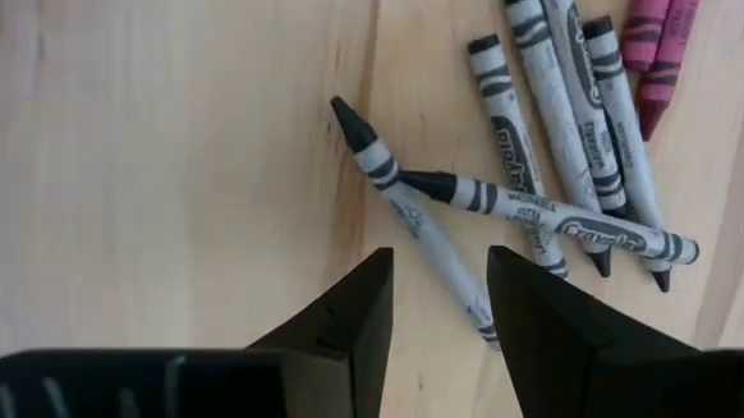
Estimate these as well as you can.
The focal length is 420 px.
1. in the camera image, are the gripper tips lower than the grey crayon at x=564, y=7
yes
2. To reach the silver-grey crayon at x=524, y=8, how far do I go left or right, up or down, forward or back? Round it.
right 0.02 metres, up 0.06 metres and forward 0.02 metres
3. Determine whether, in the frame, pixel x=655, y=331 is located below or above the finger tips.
below
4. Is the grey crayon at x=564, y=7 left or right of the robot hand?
right
